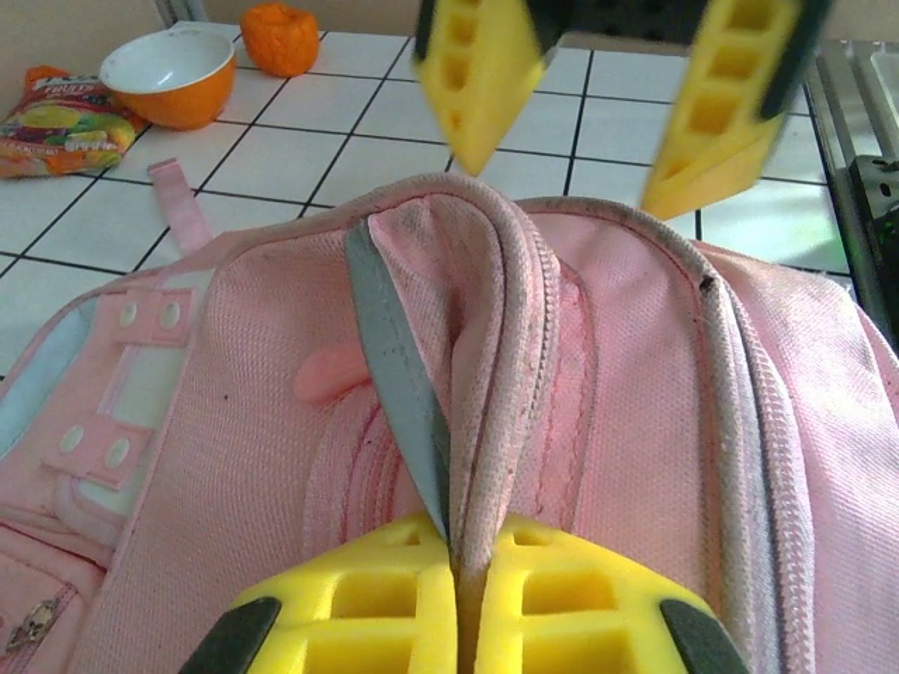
- will need to grip the orange-and-white bowl, how wide is it
Tell me briefly.
- Around 0.111 metres, I'd say.
- Please give distance of the pink buckle at pixel 101,448 from the orange-and-white bowl at pixel 155,83. Tell me briefly.
- Approximately 0.431 metres.
- Find the depth of the pink buckle at pixel 101,448. Tell me briefly.
- 0.216 metres.
